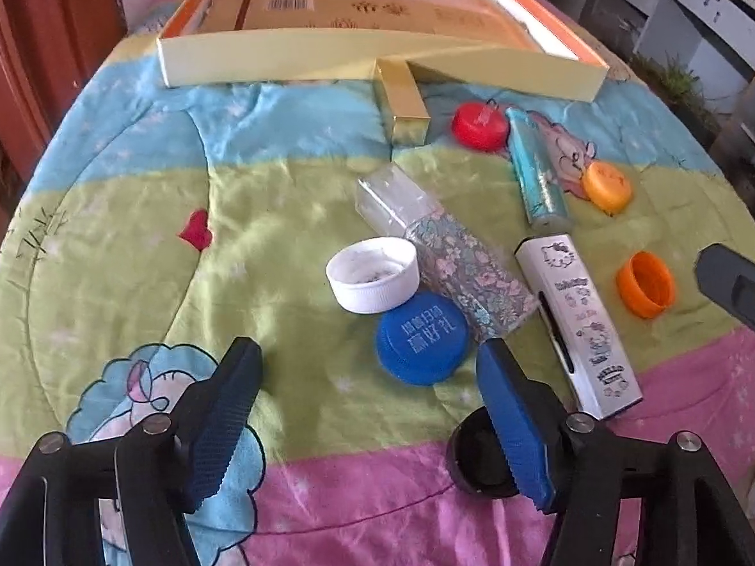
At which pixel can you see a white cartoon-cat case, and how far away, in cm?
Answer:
x=578, y=314, 13 cm
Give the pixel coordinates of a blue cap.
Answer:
x=421, y=337
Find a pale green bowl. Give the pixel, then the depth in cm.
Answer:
No pale green bowl visible
